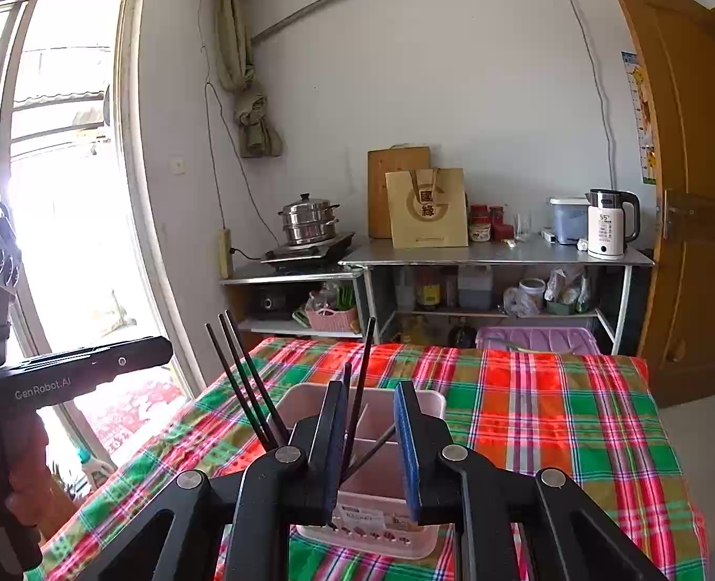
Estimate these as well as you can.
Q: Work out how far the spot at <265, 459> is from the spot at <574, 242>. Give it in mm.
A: Roughly 1375 mm
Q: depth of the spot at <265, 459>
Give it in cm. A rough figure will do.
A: Roughly 7 cm
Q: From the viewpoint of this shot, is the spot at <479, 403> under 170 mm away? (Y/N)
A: N
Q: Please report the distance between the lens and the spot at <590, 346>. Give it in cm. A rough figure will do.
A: Roughly 104 cm
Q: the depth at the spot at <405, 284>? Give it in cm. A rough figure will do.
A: Roughly 151 cm
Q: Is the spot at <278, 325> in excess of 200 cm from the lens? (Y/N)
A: N
